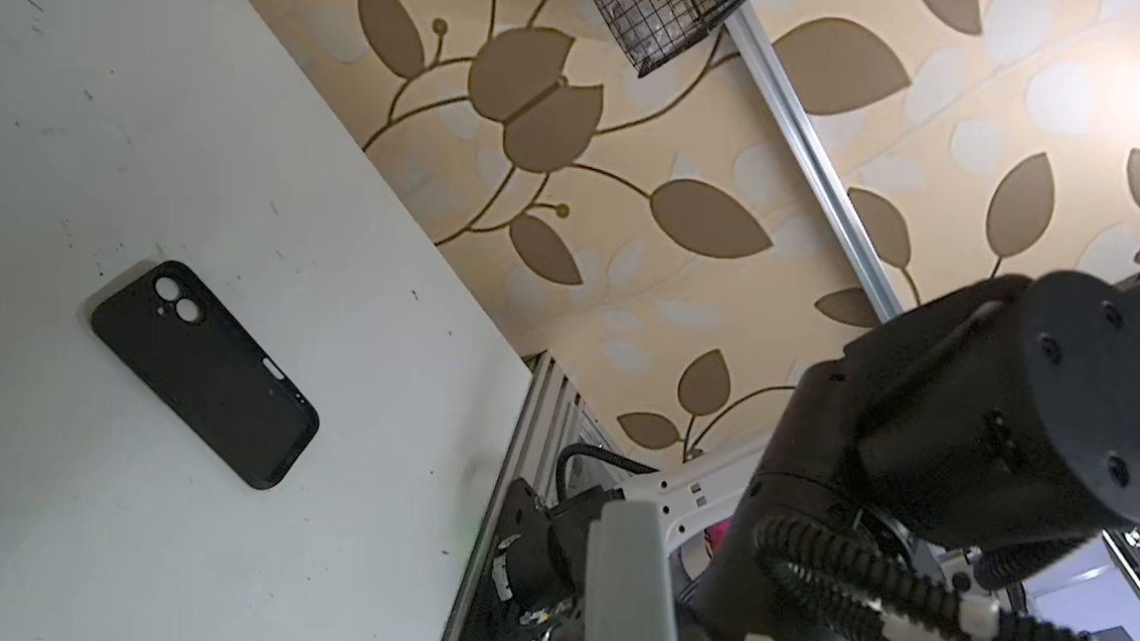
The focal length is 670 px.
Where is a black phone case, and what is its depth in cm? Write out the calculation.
Pixel: (200, 362)
Edge pixels: (172, 410), (247, 334)
Size in pixels = sqrt((247 - 172)^2 + (410 - 334)^2) = 107 px
Actual size: about 7.0 cm
Depth = focal length * actual size / size in pixels = 670 * 7.0 / 107 = 43.8 cm
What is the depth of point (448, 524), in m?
0.588
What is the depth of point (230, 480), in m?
0.434
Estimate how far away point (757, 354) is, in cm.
86.9
